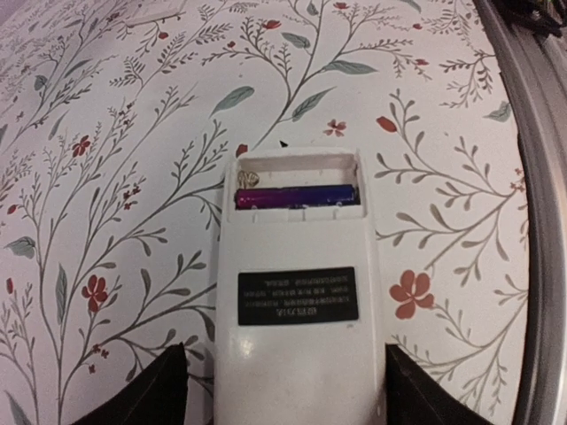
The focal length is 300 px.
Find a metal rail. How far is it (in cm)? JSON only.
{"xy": [540, 177], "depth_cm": 11.8}
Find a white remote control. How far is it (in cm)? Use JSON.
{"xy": [297, 354], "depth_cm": 8.3}
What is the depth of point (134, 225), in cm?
12.4
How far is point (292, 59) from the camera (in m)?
0.159
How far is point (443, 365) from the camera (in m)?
0.092
